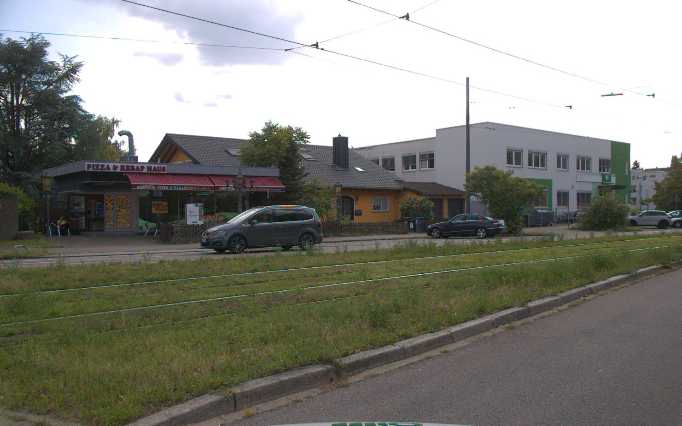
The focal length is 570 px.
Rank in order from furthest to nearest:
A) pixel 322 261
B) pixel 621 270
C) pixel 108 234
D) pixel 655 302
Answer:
pixel 108 234
pixel 322 261
pixel 621 270
pixel 655 302

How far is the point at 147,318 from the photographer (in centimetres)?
789

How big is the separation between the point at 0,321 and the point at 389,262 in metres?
10.3

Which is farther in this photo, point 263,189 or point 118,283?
point 263,189

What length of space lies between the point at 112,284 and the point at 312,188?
84.1ft

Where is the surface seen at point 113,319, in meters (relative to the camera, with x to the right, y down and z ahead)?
(-3.27, 1.47, 8.03)

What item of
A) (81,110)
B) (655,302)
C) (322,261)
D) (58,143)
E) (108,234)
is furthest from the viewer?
(81,110)

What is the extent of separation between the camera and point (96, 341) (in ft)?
19.5

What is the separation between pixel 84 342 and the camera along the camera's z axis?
615cm

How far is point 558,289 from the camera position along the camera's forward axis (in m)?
9.19

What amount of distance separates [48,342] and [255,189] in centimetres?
2897

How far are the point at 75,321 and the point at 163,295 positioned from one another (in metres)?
2.38

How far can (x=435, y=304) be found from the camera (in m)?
8.31

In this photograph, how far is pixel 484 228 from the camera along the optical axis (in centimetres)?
3370

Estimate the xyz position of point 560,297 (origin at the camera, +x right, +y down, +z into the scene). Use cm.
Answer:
(330, 129, 884)

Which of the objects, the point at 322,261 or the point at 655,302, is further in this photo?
the point at 322,261

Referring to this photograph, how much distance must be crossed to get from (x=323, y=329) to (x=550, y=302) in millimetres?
3889

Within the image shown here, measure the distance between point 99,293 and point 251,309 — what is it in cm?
403

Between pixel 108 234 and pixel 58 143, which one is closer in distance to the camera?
pixel 108 234

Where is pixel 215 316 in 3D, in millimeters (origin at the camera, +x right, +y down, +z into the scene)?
(-1752, 1369, 7683)

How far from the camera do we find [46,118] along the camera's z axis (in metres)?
58.4

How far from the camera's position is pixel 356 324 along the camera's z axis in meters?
6.68

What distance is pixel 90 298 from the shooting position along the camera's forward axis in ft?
33.3
